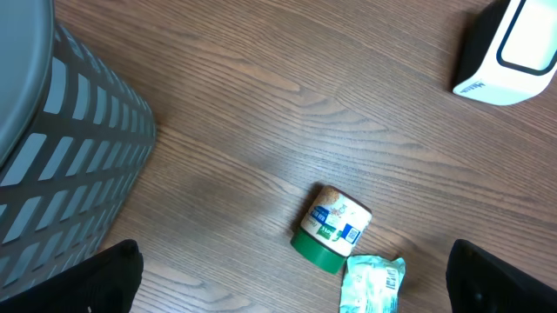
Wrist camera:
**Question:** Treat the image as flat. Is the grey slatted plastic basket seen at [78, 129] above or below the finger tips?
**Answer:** above

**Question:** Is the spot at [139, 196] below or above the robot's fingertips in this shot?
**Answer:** above

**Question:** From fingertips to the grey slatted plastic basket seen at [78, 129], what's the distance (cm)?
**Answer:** 13.4

